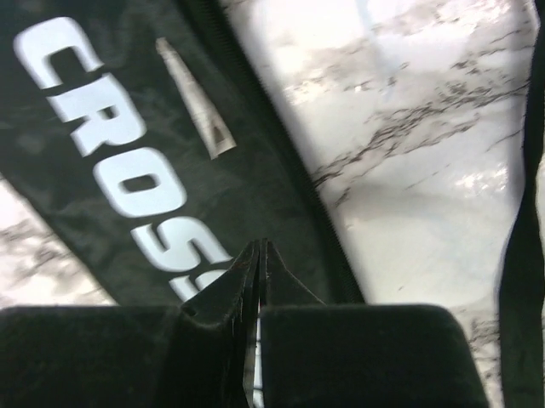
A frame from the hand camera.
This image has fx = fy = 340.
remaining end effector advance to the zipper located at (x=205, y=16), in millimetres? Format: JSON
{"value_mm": 92}
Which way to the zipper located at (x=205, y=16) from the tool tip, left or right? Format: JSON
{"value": "left"}
